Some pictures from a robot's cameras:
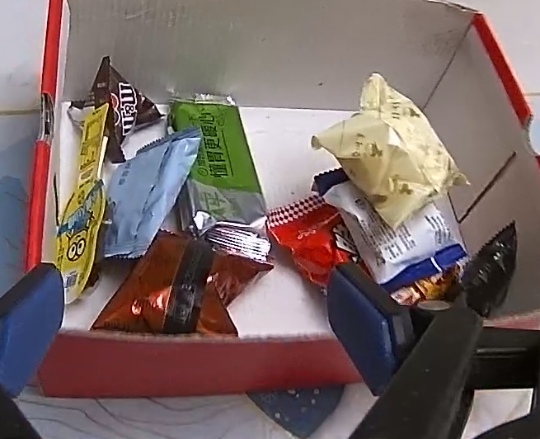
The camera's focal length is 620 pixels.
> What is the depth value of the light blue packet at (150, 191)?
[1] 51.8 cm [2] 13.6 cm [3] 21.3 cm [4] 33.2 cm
4
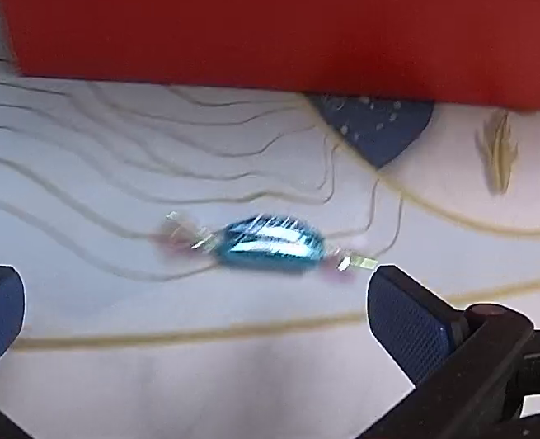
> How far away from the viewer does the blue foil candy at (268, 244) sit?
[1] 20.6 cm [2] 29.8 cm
1
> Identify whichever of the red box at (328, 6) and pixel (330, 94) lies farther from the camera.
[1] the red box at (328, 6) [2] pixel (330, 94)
2
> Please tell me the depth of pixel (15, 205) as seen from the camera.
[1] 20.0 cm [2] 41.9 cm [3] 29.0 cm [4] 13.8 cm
1
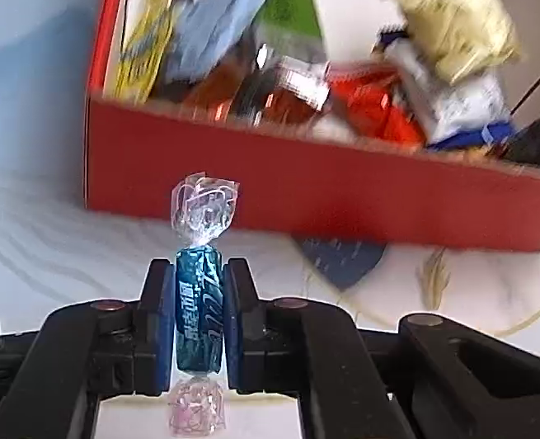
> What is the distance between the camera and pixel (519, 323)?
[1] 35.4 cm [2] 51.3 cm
1
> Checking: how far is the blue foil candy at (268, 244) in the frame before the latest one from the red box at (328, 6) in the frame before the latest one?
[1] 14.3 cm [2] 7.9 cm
2
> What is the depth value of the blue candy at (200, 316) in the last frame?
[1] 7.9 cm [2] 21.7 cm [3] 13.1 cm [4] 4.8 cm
3
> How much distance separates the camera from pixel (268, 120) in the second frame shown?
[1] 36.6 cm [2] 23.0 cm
2
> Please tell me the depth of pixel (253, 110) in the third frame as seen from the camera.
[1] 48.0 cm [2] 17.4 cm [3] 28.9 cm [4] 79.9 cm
3
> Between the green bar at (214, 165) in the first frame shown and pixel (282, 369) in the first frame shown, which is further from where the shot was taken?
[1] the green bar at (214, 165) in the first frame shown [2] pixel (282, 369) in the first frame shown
1
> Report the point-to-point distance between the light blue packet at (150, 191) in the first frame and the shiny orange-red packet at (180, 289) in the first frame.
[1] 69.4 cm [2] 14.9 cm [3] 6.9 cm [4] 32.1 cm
3
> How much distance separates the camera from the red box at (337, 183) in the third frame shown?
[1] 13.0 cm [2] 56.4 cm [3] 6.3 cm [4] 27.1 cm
4
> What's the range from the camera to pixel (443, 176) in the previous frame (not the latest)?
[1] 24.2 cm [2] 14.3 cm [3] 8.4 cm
1
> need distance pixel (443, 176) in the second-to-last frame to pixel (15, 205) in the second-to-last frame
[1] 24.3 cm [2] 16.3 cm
2
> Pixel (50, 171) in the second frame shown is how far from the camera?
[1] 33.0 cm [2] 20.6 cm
2
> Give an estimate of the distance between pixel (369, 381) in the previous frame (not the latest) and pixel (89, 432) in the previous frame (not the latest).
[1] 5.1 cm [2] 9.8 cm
2
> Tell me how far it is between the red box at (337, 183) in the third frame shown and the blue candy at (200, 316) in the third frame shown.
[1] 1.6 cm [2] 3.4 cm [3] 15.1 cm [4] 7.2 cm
3
